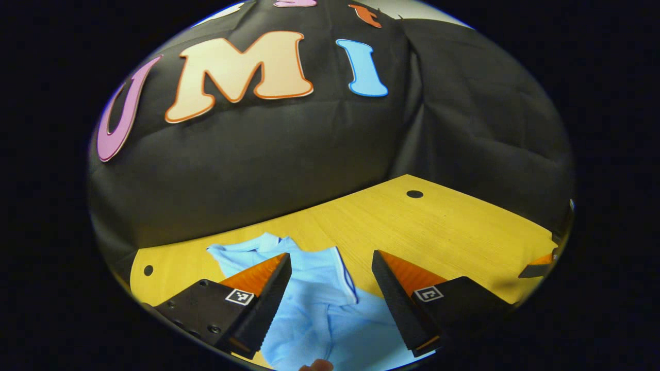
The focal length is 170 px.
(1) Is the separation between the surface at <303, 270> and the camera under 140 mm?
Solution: Nope
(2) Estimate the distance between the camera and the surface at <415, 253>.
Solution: ~239 mm
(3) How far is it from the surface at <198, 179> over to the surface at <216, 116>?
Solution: ~162 mm
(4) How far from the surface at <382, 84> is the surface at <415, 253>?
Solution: ~537 mm
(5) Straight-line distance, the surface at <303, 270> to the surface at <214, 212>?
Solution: ~272 mm
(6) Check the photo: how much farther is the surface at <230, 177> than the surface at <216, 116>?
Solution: ~68 mm
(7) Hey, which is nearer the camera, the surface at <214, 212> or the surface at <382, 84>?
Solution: The surface at <214, 212>
